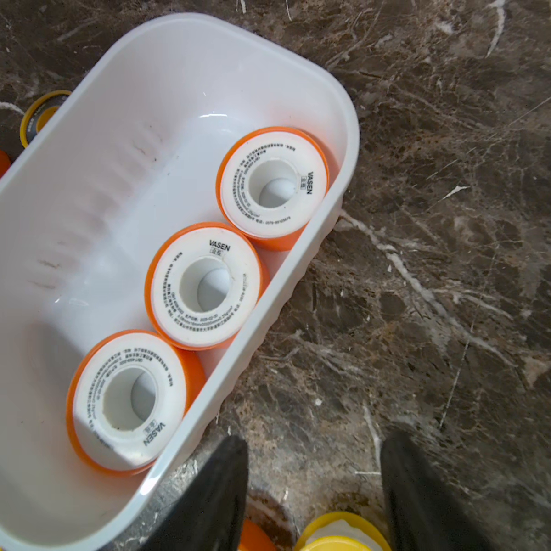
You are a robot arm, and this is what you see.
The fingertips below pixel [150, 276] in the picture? yes
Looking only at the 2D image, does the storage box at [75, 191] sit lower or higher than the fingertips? higher
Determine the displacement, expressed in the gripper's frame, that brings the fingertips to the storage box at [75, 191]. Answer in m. 0.155 meters left, 0.044 meters up and 0.135 meters forward
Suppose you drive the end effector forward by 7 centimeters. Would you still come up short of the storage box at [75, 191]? yes
